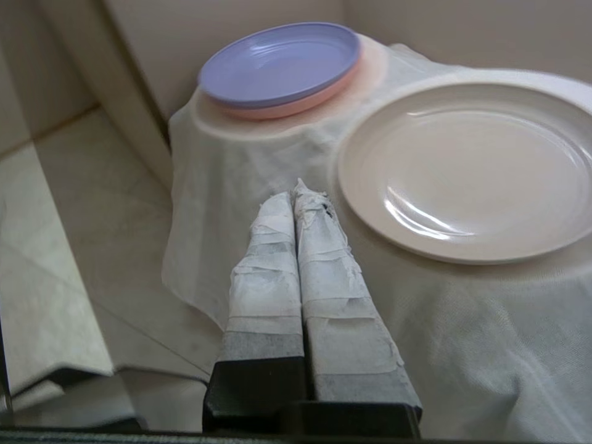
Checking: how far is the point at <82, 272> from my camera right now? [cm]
107.6
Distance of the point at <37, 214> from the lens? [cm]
131.0
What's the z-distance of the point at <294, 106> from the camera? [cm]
42.4
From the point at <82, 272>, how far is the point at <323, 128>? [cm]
94.5
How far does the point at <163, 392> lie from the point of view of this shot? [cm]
51.8
